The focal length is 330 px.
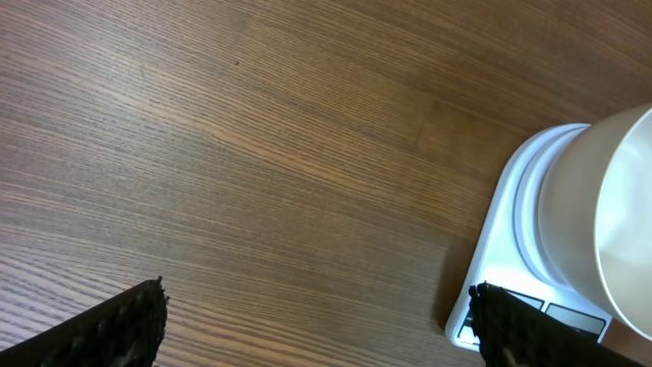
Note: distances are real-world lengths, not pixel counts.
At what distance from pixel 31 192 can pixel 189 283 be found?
126 millimetres

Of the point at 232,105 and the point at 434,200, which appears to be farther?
the point at 434,200

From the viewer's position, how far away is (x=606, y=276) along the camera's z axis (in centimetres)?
27.3

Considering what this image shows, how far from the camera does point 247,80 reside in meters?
0.251

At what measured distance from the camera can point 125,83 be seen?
23.5cm

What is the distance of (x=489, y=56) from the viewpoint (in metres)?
0.290

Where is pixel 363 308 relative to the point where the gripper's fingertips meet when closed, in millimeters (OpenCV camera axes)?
(32, 71, 184)

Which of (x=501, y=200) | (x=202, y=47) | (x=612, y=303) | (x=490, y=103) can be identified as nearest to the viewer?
(x=612, y=303)

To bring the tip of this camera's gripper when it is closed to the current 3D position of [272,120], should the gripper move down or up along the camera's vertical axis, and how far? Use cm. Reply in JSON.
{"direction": "up", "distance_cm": 8.3}

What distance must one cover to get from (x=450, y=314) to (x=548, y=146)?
0.162m

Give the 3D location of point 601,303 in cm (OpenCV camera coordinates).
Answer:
(17.5, 7.5, 20.8)

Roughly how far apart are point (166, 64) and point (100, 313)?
216 mm

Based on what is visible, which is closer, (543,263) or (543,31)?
(543,263)

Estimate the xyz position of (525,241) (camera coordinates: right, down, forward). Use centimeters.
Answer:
(15.9, 4.5, 26.4)

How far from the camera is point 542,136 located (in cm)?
28.0

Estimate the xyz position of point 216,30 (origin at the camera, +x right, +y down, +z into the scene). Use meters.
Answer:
(-0.082, -0.115, 0.245)

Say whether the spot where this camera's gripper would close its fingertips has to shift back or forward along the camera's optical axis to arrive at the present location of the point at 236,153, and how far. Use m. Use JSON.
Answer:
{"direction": "forward", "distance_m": 0.157}

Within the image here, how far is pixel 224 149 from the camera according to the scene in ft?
0.822

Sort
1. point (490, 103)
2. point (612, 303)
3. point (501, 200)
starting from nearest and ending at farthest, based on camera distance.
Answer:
point (612, 303) < point (501, 200) < point (490, 103)

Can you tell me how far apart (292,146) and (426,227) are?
13.4 centimetres

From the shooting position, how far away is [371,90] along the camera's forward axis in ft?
0.887

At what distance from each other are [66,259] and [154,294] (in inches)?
7.94

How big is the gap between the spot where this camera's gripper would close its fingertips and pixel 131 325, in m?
0.049

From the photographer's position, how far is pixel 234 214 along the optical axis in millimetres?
254

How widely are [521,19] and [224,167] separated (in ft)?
0.949

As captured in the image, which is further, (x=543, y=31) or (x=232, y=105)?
(x=543, y=31)

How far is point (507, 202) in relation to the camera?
0.886 feet
